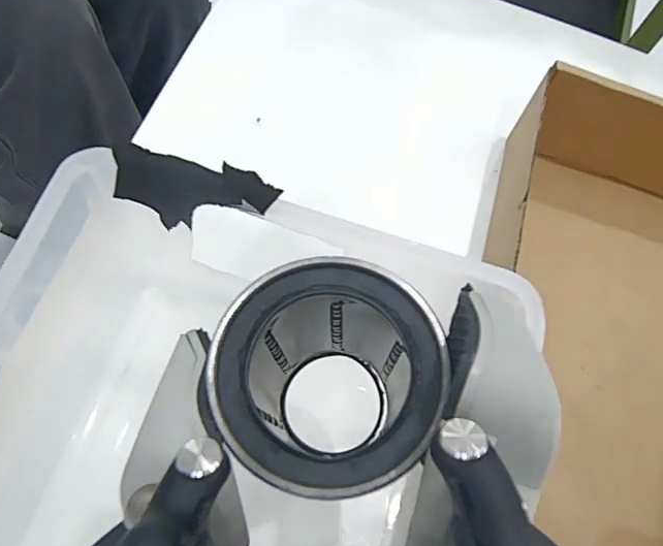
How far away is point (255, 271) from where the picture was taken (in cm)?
24.3

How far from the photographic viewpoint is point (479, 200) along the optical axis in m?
0.336

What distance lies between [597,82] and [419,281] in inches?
7.57

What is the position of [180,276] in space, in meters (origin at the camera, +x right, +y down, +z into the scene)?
(-0.083, 0.002, 0.272)

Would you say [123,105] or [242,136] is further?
[123,105]

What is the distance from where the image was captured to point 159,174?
202 mm

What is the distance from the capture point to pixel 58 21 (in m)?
0.412

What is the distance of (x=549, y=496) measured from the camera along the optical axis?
249mm

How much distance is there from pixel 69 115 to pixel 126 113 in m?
0.061

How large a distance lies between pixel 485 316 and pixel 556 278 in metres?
0.231

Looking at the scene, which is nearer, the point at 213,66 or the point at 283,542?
the point at 283,542

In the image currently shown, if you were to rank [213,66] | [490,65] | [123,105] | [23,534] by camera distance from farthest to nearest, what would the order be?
[123,105]
[490,65]
[213,66]
[23,534]

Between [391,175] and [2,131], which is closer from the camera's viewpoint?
[391,175]

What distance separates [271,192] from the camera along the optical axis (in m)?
0.194

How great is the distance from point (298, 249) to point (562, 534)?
0.203 meters

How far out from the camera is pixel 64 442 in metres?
0.240

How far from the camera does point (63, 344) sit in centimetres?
26.0

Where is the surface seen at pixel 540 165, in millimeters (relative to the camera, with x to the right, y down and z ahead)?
(146, -76, 352)

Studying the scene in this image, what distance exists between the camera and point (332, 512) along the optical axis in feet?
0.785

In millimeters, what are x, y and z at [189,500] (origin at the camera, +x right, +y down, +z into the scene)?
(-24, 37, 79)

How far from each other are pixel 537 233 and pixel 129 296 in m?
0.255

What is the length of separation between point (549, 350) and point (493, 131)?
6.60 inches

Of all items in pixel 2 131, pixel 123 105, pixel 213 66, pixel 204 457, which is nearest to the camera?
pixel 204 457
